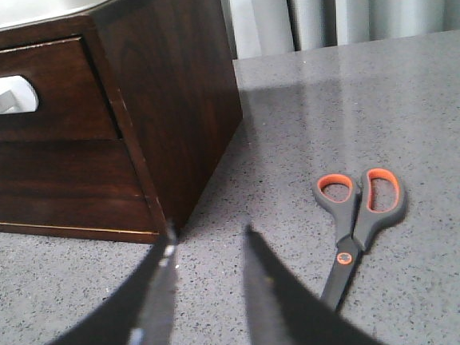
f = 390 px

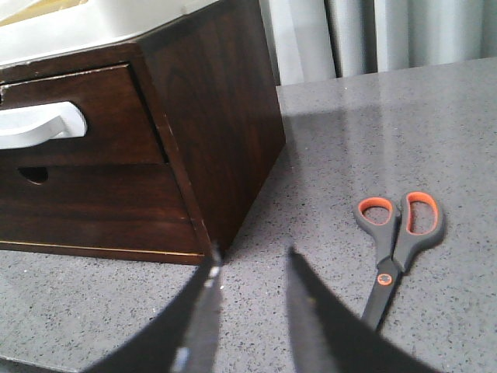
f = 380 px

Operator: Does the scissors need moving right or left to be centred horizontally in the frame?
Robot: Left.
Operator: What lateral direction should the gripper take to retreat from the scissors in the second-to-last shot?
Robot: Left.
